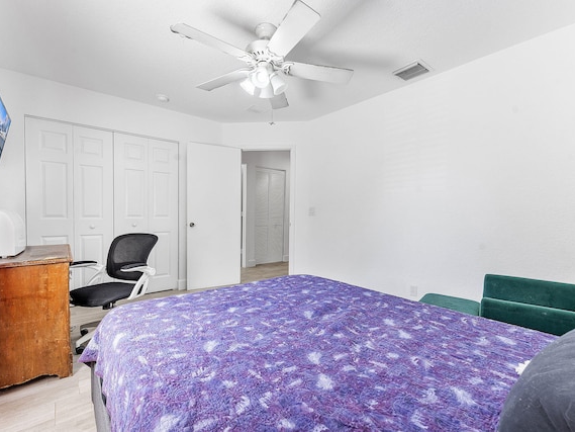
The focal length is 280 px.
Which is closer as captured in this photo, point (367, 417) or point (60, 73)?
point (367, 417)

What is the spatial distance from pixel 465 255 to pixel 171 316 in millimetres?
2544

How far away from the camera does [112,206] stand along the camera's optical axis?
11.0ft

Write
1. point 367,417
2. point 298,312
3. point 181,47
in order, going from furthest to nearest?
1. point 181,47
2. point 298,312
3. point 367,417

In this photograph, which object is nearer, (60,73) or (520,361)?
(520,361)

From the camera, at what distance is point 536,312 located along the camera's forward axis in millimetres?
1541

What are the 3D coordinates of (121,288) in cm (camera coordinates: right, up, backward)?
(-147, -64, -241)

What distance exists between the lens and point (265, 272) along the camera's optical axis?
5.16 m

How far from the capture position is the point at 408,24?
6.63 feet

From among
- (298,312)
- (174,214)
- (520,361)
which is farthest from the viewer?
(174,214)

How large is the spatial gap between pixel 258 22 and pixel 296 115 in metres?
2.01

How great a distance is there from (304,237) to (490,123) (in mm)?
2549

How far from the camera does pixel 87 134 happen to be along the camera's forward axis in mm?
3181

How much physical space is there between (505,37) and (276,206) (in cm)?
466

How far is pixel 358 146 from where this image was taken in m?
3.54

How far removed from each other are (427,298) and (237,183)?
3.00m

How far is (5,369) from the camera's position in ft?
5.35

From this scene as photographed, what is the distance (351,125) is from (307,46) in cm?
153

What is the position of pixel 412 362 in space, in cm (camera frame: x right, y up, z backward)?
(41, -49, -93)

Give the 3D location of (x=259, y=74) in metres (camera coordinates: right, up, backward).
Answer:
(-0.21, 1.03, -2.02)

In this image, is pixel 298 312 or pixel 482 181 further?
pixel 482 181

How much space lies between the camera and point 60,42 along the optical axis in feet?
7.24

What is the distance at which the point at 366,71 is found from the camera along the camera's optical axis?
272cm
